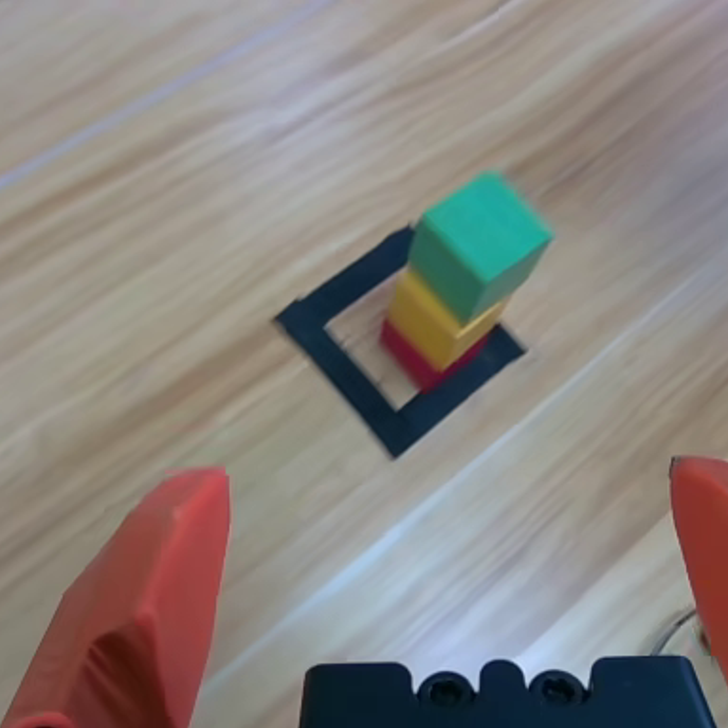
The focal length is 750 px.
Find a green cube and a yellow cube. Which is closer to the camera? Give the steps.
Green cube: pixel (476, 245), depth ≈ 30.2 cm
Yellow cube: pixel (418, 315), depth ≈ 35.1 cm
Depths: 30.2 < 35.1
Closer: green cube
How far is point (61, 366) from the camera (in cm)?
38.4
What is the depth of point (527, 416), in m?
0.415
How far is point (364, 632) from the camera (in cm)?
37.0
